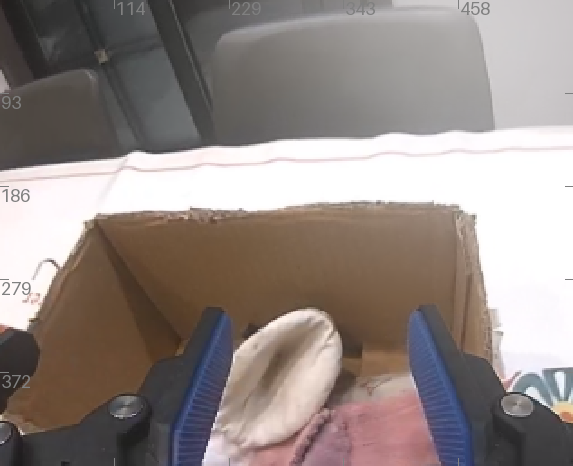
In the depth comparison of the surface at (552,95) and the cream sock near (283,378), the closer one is the cream sock near (283,378).
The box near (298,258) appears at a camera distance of 11 inches.
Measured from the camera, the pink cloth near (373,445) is 10 inches away.
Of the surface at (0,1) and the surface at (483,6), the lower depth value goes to the surface at (483,6).
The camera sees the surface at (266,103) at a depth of 24 inches.
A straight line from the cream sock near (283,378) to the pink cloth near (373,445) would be 3 inches long.
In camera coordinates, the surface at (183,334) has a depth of 15 inches.
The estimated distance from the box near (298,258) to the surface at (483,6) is 46 inches.
